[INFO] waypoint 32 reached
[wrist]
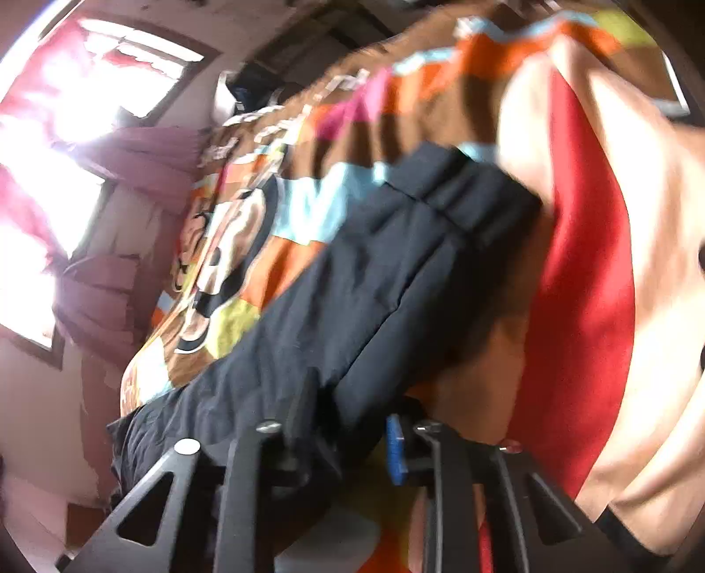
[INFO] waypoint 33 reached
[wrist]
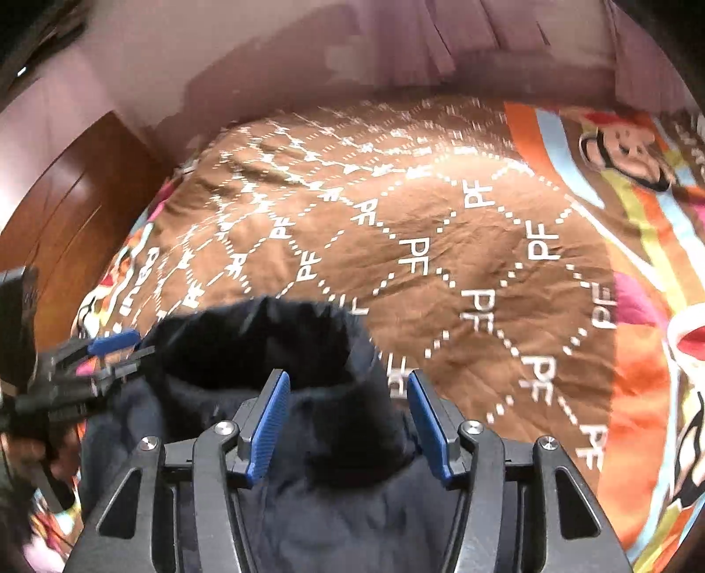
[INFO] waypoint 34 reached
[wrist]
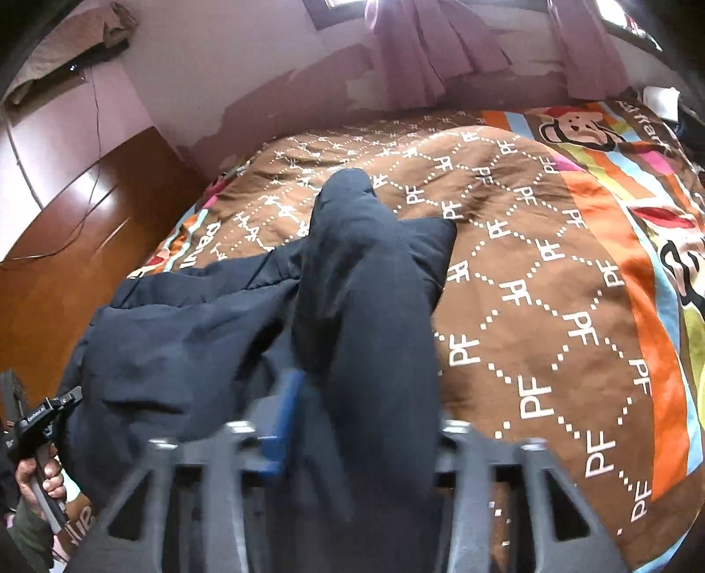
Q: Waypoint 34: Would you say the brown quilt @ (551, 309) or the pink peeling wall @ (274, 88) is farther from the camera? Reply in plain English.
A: The farther one is the pink peeling wall.
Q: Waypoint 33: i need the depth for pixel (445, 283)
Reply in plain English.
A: That's 19.1cm.
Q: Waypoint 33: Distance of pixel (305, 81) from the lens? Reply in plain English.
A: The depth is 60.8cm.
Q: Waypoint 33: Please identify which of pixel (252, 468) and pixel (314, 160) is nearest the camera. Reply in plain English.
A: That would be pixel (252, 468).
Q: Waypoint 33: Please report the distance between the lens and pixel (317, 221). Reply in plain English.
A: I'd say 27.0cm.
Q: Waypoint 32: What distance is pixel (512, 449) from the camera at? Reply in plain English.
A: Pixel (512, 449) sits about 6.3cm away.
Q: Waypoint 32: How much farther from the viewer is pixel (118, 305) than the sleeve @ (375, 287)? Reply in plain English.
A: Pixel (118, 305) is farther by 72.7cm.
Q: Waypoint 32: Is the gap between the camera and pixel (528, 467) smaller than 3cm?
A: no
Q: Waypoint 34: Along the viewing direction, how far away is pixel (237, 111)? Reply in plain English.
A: Around 86.4cm.
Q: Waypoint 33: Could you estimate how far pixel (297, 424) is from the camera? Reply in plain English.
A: Estimated at 16.8cm.
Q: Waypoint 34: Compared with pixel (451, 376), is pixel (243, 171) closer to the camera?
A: no
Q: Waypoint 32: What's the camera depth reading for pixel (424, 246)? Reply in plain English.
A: Depth: 10.2cm.
